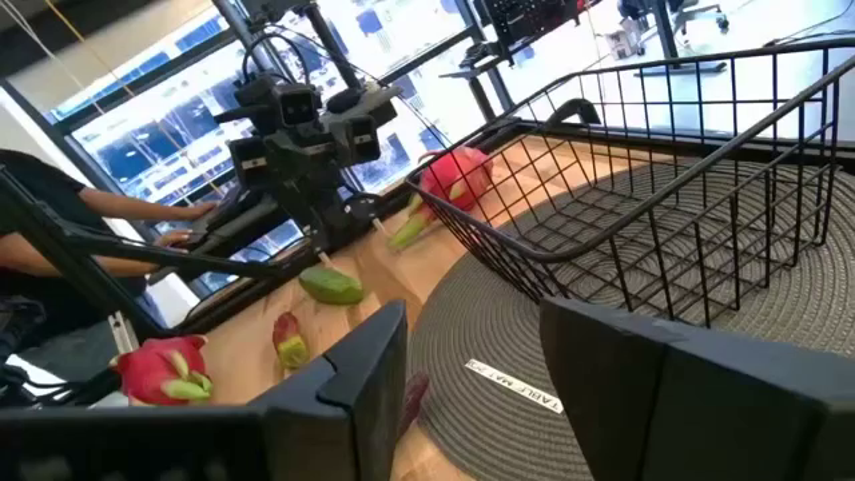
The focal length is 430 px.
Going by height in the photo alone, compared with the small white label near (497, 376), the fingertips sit higher.
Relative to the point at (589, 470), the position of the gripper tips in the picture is higher.
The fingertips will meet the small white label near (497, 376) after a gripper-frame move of 3.7cm to the right, 16.0cm down and 18.3cm forward.
